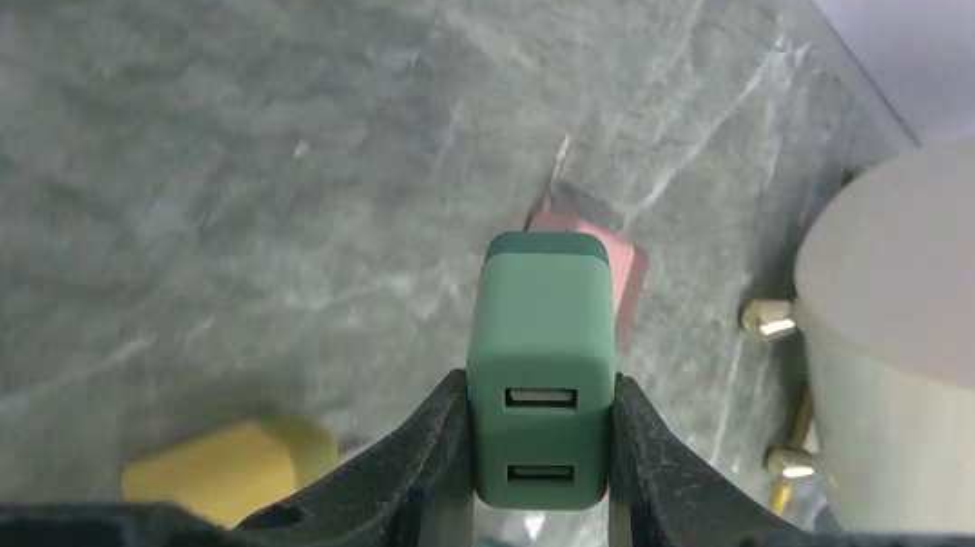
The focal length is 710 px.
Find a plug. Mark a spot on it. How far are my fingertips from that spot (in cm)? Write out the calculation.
Where the fingertips would meet: pixel (584, 393), depth: about 14.9 cm
Plug: pixel (540, 354), depth: about 11.9 cm
Forward = object depth - fingertip depth = 11.9 - 14.9 = -3.0 cm
Right of the fingertips: about -0.7 cm
Down from the fingertips: about -1.0 cm
Straight-line distance = sqrt(forward^2 + right^2 + down^2) = sqrt((-3.0)^2 + (-0.7)^2 + (-1.0)^2) = 3.2 cm
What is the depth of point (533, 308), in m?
0.127
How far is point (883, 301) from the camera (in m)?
0.339
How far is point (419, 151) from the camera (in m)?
0.215
